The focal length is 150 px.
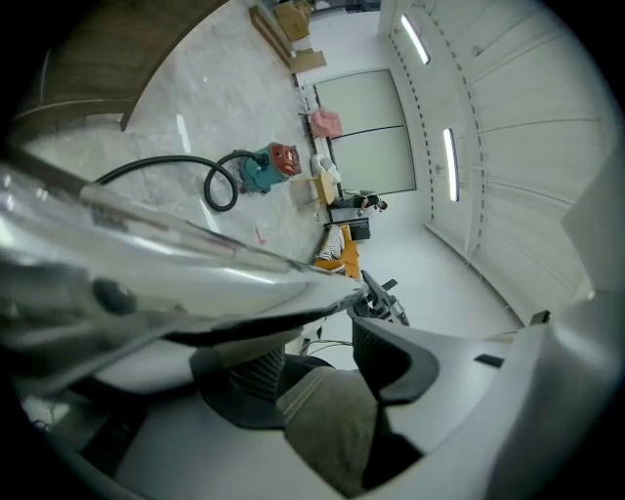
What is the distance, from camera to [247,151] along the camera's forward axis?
2.592 feet

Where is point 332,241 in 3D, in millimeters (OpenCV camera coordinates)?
(304, -136, 2531)

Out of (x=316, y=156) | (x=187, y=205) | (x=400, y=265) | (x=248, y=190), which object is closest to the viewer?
(x=187, y=205)

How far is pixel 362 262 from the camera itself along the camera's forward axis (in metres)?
2.981

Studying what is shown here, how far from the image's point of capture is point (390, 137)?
300.3cm

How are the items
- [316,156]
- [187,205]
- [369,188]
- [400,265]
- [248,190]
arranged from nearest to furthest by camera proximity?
[187,205] → [248,190] → [400,265] → [316,156] → [369,188]

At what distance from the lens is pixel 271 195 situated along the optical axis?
58.37 inches

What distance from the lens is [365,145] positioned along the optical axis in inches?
128.08

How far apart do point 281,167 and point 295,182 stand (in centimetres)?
122.7

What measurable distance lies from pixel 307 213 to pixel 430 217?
3.544 meters

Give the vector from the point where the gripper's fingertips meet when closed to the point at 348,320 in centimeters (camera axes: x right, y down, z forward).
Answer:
(43.0, 89.1, 170.1)

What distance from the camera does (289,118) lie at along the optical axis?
215.4cm

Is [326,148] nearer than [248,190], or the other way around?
[248,190]

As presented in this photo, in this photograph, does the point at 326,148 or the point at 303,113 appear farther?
the point at 326,148

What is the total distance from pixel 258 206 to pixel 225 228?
45.1 cm

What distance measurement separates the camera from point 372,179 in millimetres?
3600

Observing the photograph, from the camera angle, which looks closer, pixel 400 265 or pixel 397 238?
pixel 400 265

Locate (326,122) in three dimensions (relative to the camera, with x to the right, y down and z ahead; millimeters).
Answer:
(272, -2975, 2808)

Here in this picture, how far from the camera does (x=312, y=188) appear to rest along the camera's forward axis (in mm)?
2917

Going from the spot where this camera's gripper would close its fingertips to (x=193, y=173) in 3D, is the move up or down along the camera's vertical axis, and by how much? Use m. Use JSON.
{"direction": "up", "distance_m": 0.500}

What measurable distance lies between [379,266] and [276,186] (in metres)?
2.271

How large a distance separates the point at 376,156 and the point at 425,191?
1612 mm

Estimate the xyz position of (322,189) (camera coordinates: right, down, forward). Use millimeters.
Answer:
(105, -810, 1911)

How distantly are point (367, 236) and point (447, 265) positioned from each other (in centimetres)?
185.6

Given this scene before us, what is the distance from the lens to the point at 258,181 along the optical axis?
1063 millimetres

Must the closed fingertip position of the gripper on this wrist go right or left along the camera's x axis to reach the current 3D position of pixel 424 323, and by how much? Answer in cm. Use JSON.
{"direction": "right", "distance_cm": 128.9}

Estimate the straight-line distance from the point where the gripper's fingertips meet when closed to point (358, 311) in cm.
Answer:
22.9
